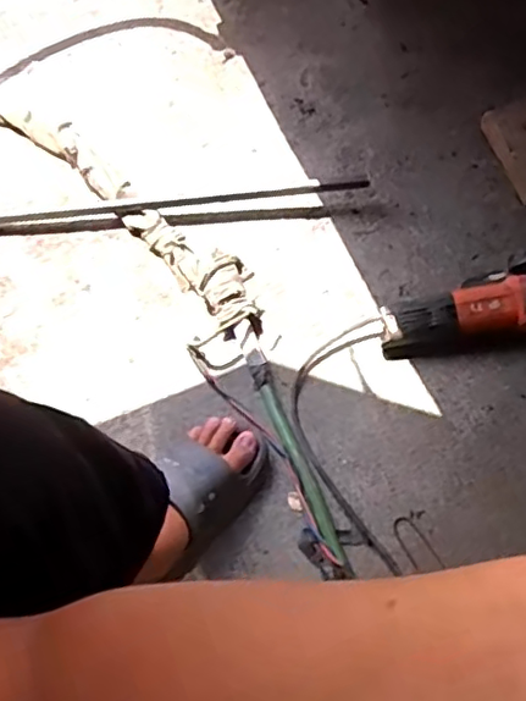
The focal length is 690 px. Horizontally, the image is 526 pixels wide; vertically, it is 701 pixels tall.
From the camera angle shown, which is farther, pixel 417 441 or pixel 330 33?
pixel 330 33

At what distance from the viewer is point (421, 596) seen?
264 millimetres

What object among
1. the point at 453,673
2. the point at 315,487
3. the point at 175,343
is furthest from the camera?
the point at 175,343

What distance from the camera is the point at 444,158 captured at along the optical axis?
3.282ft

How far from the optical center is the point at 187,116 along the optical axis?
1.071 m

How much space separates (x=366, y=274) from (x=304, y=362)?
0.154 m

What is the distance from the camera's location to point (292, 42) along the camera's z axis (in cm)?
107.6

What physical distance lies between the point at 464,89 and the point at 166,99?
0.465 meters

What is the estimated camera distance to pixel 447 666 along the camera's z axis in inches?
9.88

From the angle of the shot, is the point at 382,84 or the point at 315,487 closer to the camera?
the point at 315,487

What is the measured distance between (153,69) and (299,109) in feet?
0.849

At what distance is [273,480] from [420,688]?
2.001 ft

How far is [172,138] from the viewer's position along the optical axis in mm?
1067

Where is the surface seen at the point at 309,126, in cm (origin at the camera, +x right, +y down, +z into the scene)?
(7.2, -34.5, 104.6)

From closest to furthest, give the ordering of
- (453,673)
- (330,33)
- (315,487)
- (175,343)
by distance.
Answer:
(453,673), (315,487), (175,343), (330,33)

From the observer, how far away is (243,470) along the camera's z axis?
834mm

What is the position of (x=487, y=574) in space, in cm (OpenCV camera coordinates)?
(8.6, 8.5, 25.9)

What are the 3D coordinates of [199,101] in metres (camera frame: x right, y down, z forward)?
(-0.098, -0.391, 1.079)

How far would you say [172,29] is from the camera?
1153mm

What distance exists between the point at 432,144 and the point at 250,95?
29.6 centimetres

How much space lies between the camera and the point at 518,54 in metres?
1.029

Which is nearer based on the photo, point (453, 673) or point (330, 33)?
point (453, 673)

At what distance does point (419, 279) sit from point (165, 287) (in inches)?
14.02
